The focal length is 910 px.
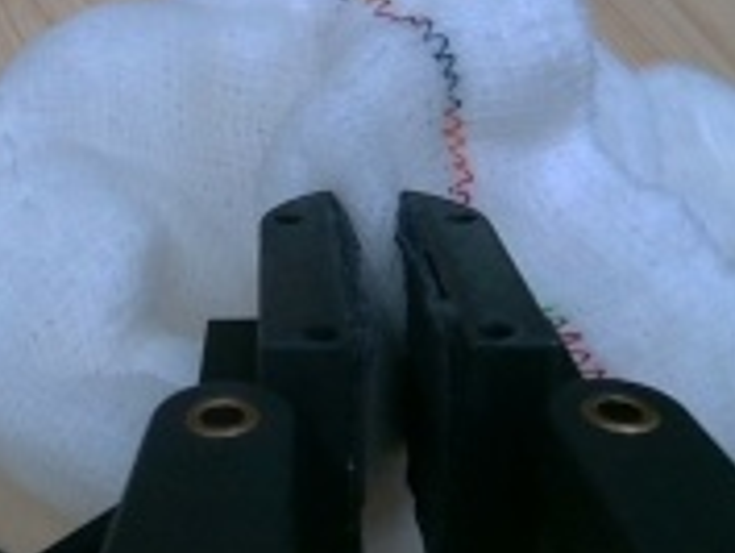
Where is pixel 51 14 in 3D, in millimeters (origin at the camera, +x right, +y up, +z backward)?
(-65, 54, -177)

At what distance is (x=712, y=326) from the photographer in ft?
0.380

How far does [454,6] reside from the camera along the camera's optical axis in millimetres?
128

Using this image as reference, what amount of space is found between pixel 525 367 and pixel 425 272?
18 millimetres

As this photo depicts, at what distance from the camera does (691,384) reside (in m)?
0.114

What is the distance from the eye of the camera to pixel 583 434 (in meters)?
0.070

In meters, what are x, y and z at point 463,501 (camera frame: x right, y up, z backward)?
(0.008, -0.019, -0.080)

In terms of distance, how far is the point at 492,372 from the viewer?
0.250 feet

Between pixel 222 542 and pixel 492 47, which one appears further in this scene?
pixel 492 47

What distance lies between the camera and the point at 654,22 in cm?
20.8

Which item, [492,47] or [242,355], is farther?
[492,47]

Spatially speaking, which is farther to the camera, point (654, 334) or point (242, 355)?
point (654, 334)

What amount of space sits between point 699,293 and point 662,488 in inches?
2.32

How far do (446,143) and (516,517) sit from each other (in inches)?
2.19

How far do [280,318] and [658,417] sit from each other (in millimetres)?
31

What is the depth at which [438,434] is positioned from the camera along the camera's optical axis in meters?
0.082

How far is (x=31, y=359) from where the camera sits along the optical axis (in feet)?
0.331

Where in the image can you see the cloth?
[164,143]
